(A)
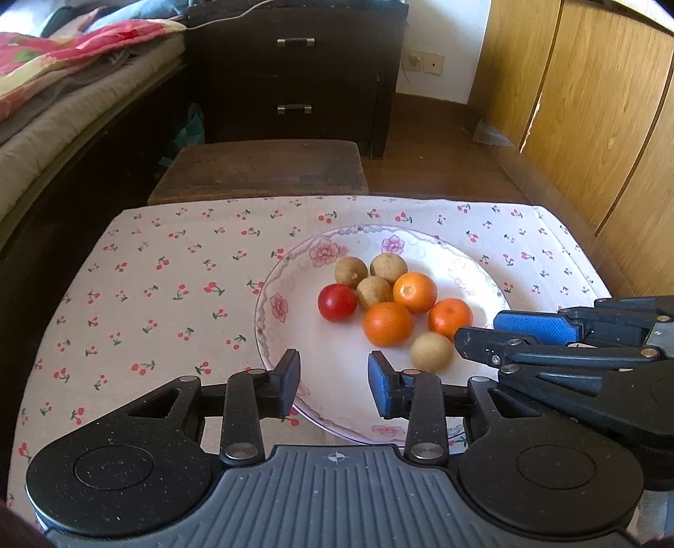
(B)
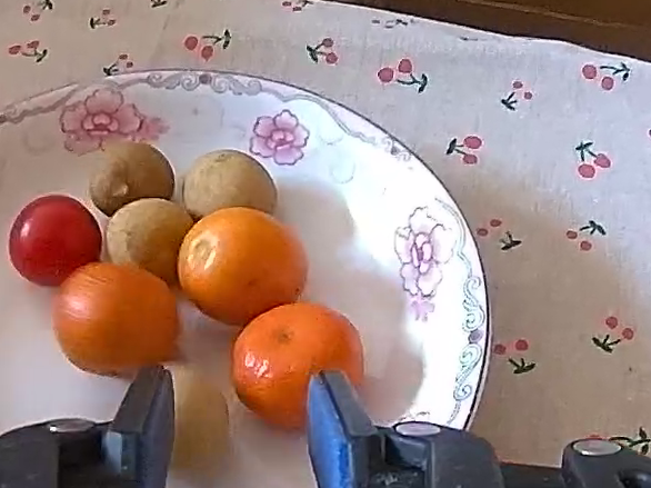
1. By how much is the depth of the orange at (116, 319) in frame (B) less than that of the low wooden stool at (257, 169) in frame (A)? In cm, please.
17.2 cm.
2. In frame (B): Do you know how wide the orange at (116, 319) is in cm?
Roughly 3.3 cm.
